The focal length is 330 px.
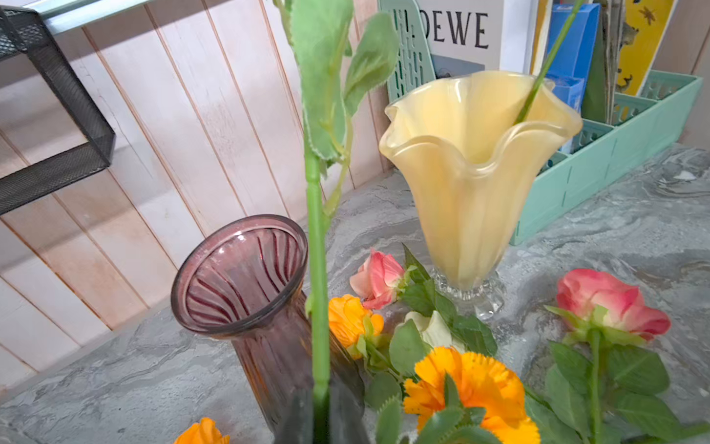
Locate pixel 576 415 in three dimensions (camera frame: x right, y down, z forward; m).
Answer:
(0.178, 0.147, 0.290)

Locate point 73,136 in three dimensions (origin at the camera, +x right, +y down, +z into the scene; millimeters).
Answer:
(-355, -102, 375)

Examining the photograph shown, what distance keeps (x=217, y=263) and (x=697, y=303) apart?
0.463 metres

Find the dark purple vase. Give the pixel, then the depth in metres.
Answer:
(240,270), 0.239 metres

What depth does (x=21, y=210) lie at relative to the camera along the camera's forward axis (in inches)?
14.58

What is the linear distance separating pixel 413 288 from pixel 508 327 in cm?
11.1

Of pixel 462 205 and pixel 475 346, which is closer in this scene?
pixel 462 205

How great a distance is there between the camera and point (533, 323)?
1.245ft

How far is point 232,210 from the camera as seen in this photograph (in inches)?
20.86

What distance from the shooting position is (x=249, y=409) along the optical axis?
36.1 centimetres

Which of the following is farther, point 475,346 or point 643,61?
point 643,61

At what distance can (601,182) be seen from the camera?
0.483m

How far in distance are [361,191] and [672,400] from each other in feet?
1.429

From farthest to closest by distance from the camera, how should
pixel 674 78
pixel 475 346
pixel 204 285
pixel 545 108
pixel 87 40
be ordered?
1. pixel 674 78
2. pixel 87 40
3. pixel 475 346
4. pixel 545 108
5. pixel 204 285

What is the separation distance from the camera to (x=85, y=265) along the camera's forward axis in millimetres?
440

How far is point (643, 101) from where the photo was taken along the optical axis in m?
0.478

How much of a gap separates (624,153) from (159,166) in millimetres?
637

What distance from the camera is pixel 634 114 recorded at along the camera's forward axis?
495 millimetres
